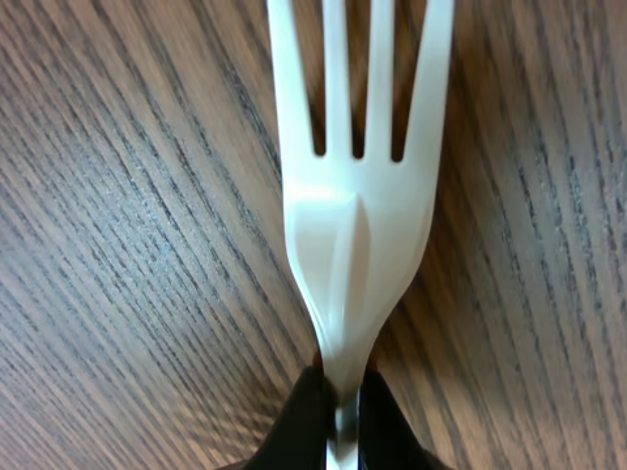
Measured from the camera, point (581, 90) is 6.3 centimetres away.
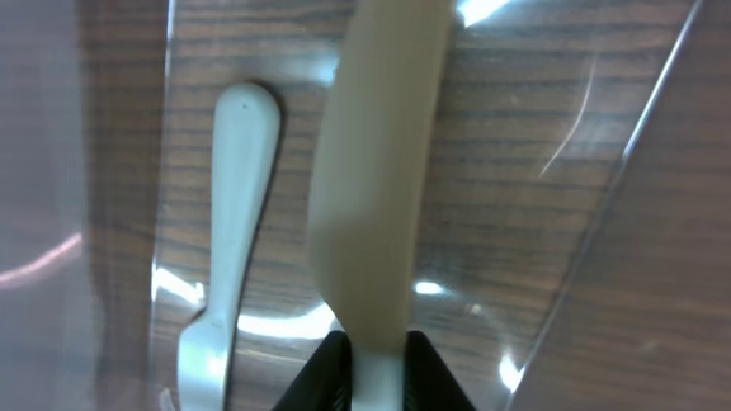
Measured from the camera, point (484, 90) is 13.5 centimetres away.
